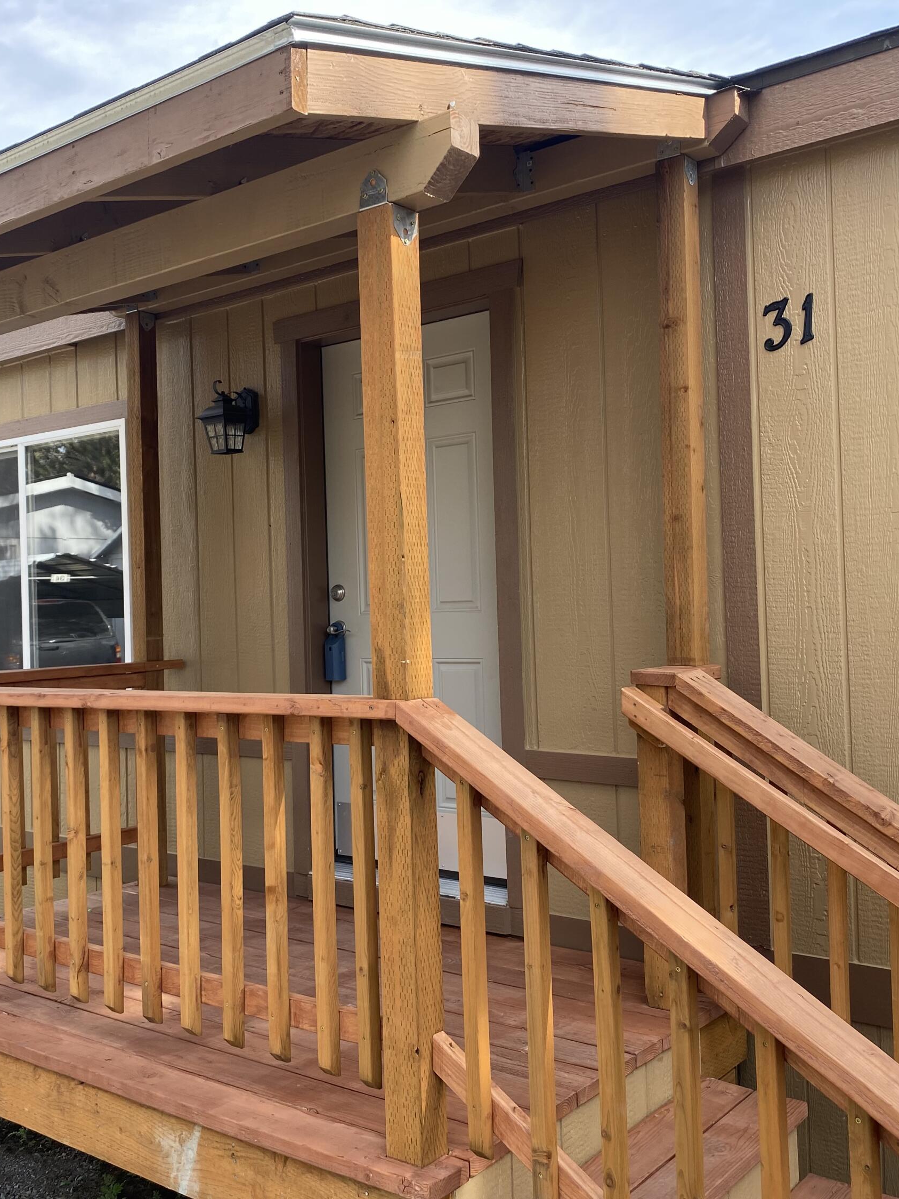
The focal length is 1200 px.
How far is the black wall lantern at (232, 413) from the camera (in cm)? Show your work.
Edges: (220, 381), (220, 455)
Physical span ~ 29.3 cm
Apparent span = 455 - 381 = 74 px
Distance = focal length * physical span / apparent span = 1200 * 29.3 / 74 = 475.1 cm
